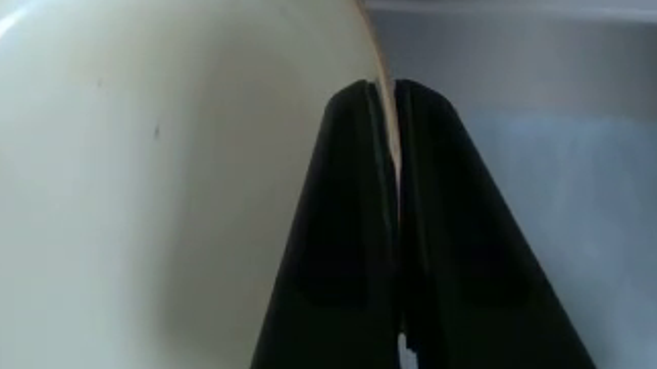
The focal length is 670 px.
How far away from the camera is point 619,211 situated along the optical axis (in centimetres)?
74.3

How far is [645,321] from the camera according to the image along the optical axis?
727mm

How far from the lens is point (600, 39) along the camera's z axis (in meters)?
0.65

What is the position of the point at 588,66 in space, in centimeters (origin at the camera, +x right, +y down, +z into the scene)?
(26.0, -11.8, 65.7)

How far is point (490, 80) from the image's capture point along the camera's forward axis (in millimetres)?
696

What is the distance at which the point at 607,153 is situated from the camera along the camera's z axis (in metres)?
0.74

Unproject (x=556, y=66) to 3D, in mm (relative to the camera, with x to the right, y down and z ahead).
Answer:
(231, -120, 668)

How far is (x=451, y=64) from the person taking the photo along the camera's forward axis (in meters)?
0.71

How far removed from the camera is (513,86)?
684 millimetres

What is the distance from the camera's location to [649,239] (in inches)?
28.80

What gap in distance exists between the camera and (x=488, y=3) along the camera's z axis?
429mm

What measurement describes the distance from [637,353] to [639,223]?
0.14 metres

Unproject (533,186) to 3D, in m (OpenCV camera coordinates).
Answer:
(0.239, 0.002, 0.779)
